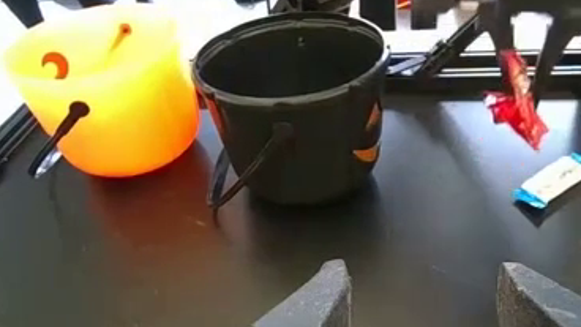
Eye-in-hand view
Pick the farther one: point (204, 172) or point (537, 81). Answer: point (204, 172)
Point (573, 286) is how far from point (204, 172) (mm)? Digits only. Answer: 382
Measure point (537, 81) to point (526, 103), straight line. In mm, please. Digits only. Answer: 24
Do you think point (234, 214) or point (573, 286) is closer to the camera? Answer: point (573, 286)
What distance is point (254, 116) from the camera at (mm)? Digits only. Answer: 414
In terms of distance from the camera, does point (526, 103) exceed point (367, 60)? Answer: No.
Measure point (234, 214) to point (254, 116), straight line. In mm, please. Digits only. Answer: 133
